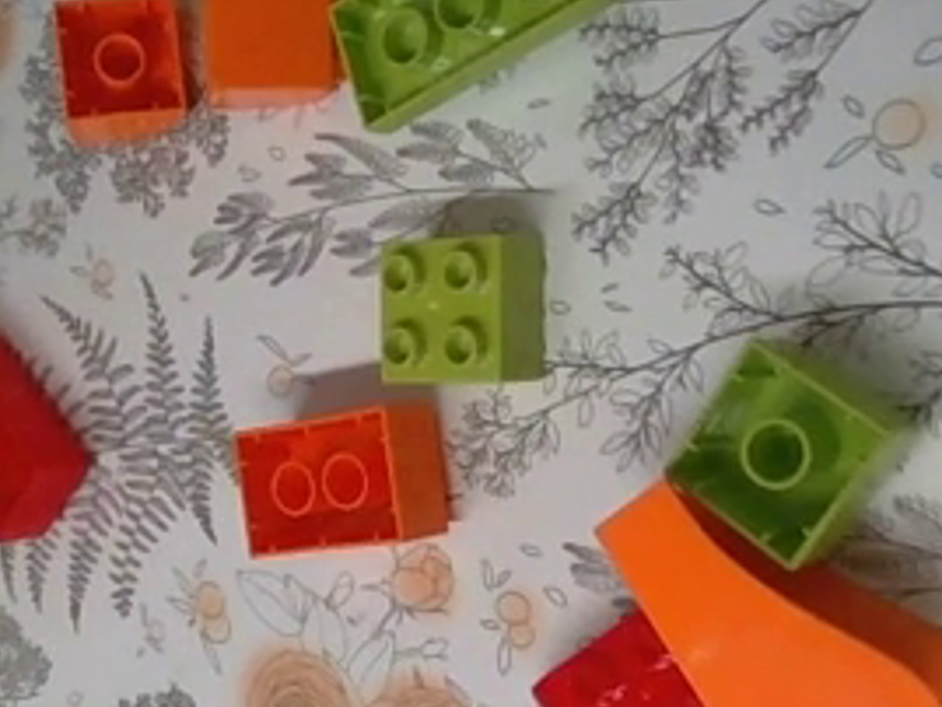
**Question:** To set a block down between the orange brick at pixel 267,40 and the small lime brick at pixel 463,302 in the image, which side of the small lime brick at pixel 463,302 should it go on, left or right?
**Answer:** Left

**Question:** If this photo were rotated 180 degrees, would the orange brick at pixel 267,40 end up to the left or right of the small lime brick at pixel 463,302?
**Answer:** Right

